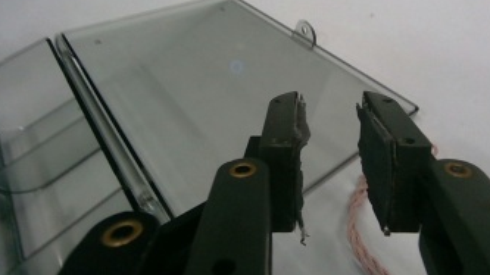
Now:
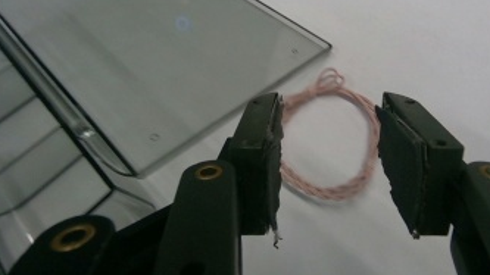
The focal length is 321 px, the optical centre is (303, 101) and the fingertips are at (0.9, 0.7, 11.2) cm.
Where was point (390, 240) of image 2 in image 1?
out of view
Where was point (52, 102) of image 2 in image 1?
[116, 159]
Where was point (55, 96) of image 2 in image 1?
[119, 151]
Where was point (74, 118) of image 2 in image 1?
[138, 183]
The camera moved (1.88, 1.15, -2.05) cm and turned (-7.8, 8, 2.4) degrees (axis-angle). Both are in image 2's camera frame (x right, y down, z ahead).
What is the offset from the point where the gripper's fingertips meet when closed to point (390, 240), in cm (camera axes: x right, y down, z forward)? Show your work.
Same point in image 1: out of view, so can't triangulate
Depth by eye: about 13.9 cm
Right of the camera = (x - centre x) * depth / focal length = (390 - 303) * 13.9 / 321 = 3.8 cm
Down from the camera = (y - centre y) * depth / focal length = (240 - 101) * 13.9 / 321 = 6.0 cm
Offset = (right, down, depth) - fingertips = (3.8, 6.0, 13.9) - (0.9, 0.7, 11.2) = (2.9, 5.3, 2.7) cm
Between the fingers? no
